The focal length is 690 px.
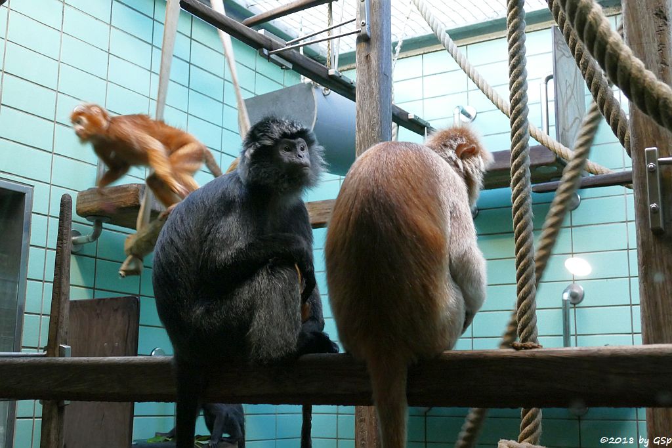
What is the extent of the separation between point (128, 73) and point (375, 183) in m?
3.66

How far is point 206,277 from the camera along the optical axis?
2084 mm

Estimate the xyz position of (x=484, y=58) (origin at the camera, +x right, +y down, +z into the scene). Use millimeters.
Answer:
(1251, -1398, 5812)

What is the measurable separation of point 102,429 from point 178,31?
3055 millimetres

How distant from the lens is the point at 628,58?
47.6 inches

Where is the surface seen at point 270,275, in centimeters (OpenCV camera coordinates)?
(-19, 15, 201)

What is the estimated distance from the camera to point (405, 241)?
5.55 feet

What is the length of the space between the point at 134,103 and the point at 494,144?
2.80 meters

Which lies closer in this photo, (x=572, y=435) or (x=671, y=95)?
(x=671, y=95)

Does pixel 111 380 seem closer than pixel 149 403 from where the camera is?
Yes

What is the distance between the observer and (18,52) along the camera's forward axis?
13.7 ft

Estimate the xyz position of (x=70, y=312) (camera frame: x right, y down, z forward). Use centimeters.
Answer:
(-147, 49, 382)

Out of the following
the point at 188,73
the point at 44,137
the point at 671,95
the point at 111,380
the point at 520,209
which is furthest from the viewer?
the point at 188,73

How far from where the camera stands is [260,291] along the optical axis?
2.00m

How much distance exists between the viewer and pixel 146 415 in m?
4.73

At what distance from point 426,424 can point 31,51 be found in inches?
151

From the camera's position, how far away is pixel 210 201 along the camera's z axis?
7.07 feet

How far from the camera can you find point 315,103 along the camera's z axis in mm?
4039

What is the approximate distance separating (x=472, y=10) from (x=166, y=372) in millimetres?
4510

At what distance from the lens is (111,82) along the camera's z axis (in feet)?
15.7

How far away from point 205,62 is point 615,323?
3.68 meters

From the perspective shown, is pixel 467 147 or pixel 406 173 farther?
pixel 467 147

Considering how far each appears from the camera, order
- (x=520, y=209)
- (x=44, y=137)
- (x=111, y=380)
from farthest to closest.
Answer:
(x=44, y=137) → (x=111, y=380) → (x=520, y=209)
